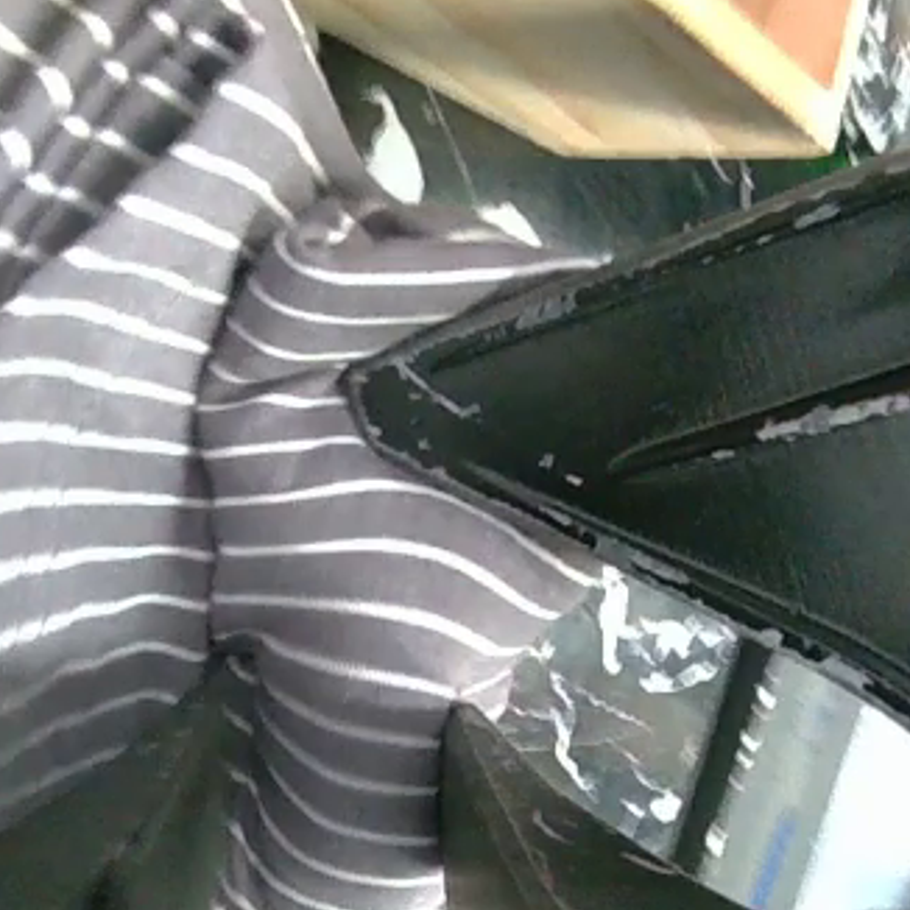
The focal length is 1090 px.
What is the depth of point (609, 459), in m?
0.127
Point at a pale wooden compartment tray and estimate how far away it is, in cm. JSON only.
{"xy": [618, 26], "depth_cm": 12.8}
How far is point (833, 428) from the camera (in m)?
0.118
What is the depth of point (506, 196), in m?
0.188
